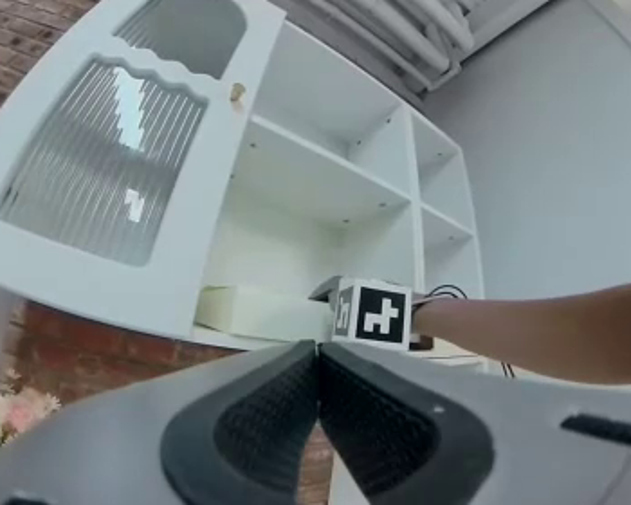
<question>Point (94,323) vs point (341,31), which is nearer the lens? Answer in JSON.</question>
<answer>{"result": "point (94,323)"}</answer>
<question>Could you estimate how far point (393,36) is from the camera? I need it in cm. Answer in JSON.</question>
<answer>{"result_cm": 100.7}</answer>
<question>What's the depth of point (476,64) in this frame? I need it in cm. Answer in JSON.</question>
<answer>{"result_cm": 116.6}</answer>
<question>Need the farther of point (305,242) and point (525,222) from the camera. Answer in JSON.</question>
<answer>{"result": "point (525,222)"}</answer>
<question>What depth would a depth sensor at the camera report for point (507,201)? I need it in cm. Answer in JSON.</question>
<answer>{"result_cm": 96.2}</answer>
<question>What is the direct line distance between point (341,31) and point (507,201)? I need it in cm. Answer in JSON.</question>
<answer>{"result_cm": 110.1}</answer>
<question>how far apart point (305,242) and point (525,222)
I need it in cm. Answer in JSON.</question>
<answer>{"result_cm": 86.1}</answer>
